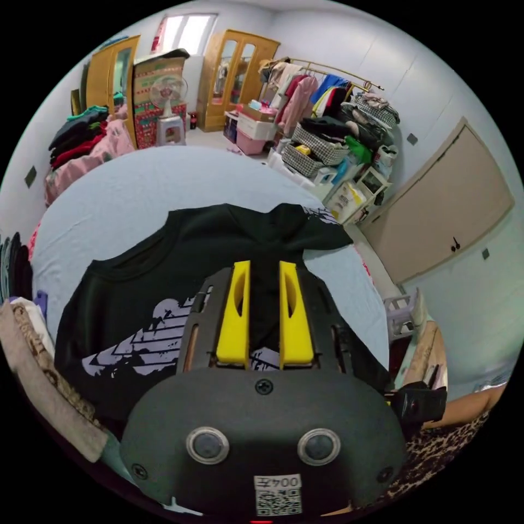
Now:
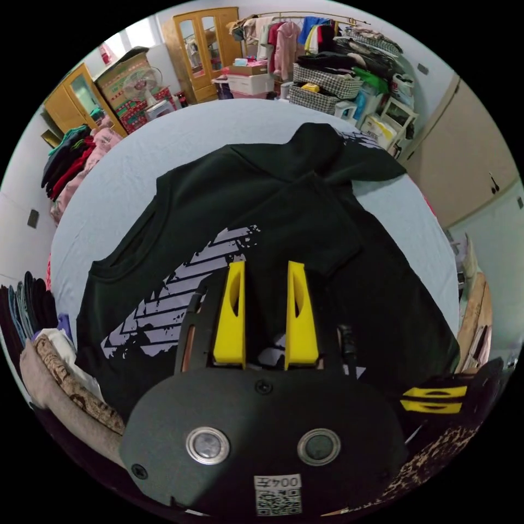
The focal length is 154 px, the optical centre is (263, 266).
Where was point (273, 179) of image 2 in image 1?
[251, 240]
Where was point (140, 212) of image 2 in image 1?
[149, 233]
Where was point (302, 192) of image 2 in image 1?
[268, 253]
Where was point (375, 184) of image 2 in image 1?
[321, 252]
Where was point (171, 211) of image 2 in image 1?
[176, 243]
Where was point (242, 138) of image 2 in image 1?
[237, 199]
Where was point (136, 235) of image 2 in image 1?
[143, 251]
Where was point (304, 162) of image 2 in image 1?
[274, 231]
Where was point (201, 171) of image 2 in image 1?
[204, 219]
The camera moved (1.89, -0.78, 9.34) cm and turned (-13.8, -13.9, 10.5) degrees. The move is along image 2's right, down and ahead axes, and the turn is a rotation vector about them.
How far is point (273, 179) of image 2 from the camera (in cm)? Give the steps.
Match in image 1: (251, 240)
Lens distortion: too large to triangulate
Depth ≈ 18.5 cm
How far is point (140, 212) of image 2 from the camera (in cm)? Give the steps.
Match in image 1: (149, 233)
Lens distortion: too large to triangulate
Depth ≈ 18.7 cm
